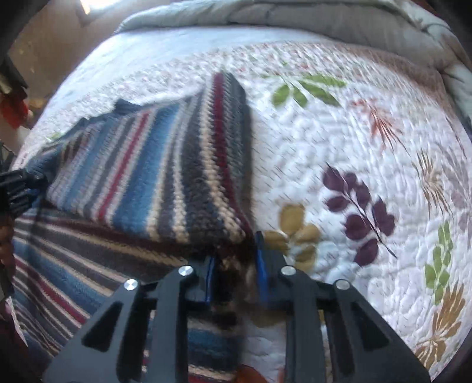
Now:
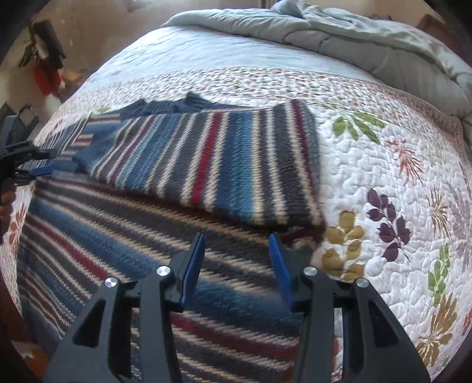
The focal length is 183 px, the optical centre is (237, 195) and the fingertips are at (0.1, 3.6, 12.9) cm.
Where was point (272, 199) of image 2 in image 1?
[172, 208]
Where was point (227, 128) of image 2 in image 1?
[149, 128]
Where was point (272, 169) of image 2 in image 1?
[176, 168]
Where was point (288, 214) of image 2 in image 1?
[189, 230]
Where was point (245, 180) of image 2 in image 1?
[149, 185]
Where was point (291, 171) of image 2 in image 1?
[196, 168]
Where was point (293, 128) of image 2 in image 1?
[206, 108]
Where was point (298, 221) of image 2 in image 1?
[208, 239]
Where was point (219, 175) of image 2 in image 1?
[129, 185]
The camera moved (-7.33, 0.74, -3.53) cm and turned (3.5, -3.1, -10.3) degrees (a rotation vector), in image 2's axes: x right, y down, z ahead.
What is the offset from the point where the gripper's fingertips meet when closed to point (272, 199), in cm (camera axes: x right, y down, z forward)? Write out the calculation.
Same point in image 1: (172, 208)
Lens distortion: small
Without the rotation = (172, 208) rotated by (-3.5, 3.1, 10.3) degrees = (180, 208)
Disparity in x = 180 - 272 = -92 px
Pixels from centre = 180 - 237 = -57 px
Depth = (focal length × move right - pixels from centre × move ahead) / disparity = (183 × (-7.33) - (-57) × (-3.53)) / (-92) = (-1341.39 - 201.21) / (-92) = -1542.6 / (-92) = 16.8 cm
Right of the camera = (x - centre x) × depth / focal length = (272 - 237) × 16.8 / 183 = 3.2 cm
Down from the camera = (y - centre y) × depth / focal length = (199 - 195) × 16.8 / 183 = 0.4 cm
From the fingertips = (right, down, depth) - fingertips = (3.2, 0.4, 16.8) - (0.1, 3.6, 12.9) = (3.1, -3.2, 3.9) cm
If I closed now, would that point be between the fingertips? no
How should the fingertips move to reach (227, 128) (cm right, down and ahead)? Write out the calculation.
Same point in image 1: (149, 128)
Lens distortion: too large to triangulate
Depth ≈ 22.9 cm
Right of the camera ≈ -1.4 cm
Down from the camera ≈ -8.9 cm
From the fingertips = (right, down, depth) - fingertips = (-1.4, -8.9, 22.9) - (0.1, 3.6, 12.9) = (-1.5, -12.5, 10.0) cm
If I closed now, would that point be between the fingertips? no
